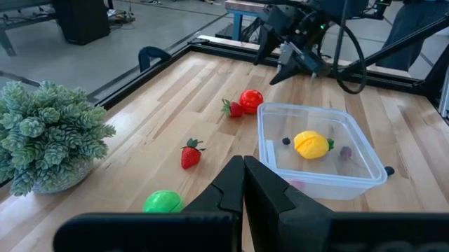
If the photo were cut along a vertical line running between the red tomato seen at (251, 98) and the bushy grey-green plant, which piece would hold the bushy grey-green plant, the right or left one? left
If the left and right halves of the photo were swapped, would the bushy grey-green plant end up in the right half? yes
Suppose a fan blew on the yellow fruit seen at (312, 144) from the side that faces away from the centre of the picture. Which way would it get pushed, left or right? left
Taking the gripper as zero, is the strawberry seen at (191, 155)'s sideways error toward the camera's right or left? left
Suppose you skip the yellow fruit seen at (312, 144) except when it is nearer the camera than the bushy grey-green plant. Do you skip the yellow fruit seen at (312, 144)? yes
